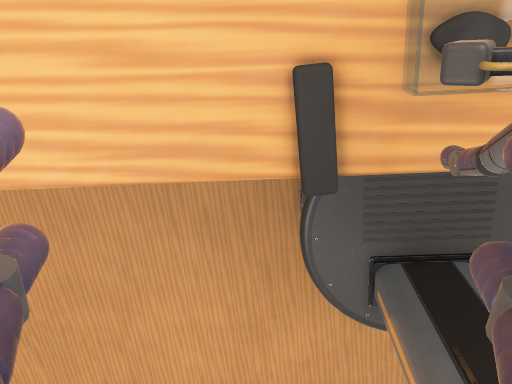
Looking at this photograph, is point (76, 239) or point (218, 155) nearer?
point (218, 155)

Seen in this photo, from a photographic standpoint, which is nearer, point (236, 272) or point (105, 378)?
point (236, 272)

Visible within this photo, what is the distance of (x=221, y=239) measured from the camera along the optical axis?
135.5cm

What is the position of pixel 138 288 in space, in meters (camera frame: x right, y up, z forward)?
(-0.383, -0.315, 1.430)

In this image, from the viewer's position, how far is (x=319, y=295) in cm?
141.8

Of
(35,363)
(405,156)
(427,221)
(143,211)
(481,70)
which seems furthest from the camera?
(35,363)

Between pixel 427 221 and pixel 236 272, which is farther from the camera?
pixel 236 272

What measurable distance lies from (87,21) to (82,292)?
3.912 ft

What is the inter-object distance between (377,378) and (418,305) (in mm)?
772

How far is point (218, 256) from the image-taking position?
137.7 cm

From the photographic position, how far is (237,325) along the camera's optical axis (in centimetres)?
147.1

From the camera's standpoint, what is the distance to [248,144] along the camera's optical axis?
47.9 centimetres

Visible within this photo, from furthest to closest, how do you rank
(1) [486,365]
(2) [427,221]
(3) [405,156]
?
1. (2) [427,221]
2. (1) [486,365]
3. (3) [405,156]

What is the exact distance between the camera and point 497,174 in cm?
28.8

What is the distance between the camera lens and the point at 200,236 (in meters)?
1.353

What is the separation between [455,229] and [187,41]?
833mm

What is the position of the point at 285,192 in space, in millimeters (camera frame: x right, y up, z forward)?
(87, -1, 1291)

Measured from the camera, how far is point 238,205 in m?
1.311

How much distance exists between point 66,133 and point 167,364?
1.259m

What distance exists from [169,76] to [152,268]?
1041mm

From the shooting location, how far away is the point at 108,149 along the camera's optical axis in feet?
1.595

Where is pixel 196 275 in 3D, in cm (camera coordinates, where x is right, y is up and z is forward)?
(-19.1, -26.8, 140.5)

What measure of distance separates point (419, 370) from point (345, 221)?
1.221 feet
